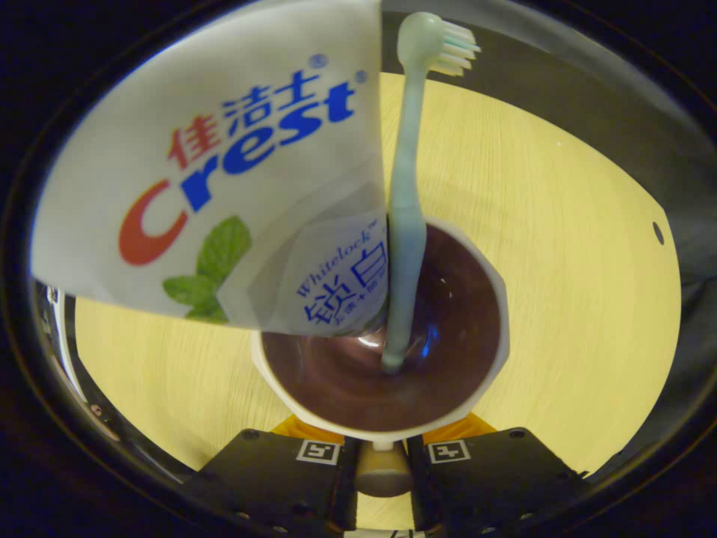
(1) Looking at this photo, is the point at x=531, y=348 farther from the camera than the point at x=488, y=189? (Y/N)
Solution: N
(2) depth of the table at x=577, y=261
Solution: about 15.9 centimetres
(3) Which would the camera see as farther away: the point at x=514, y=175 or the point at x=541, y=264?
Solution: the point at x=514, y=175
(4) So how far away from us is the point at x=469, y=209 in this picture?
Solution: about 17.4 centimetres
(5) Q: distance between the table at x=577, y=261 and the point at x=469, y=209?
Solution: about 13.2 centimetres
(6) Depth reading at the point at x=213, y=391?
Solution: about 14.1 centimetres
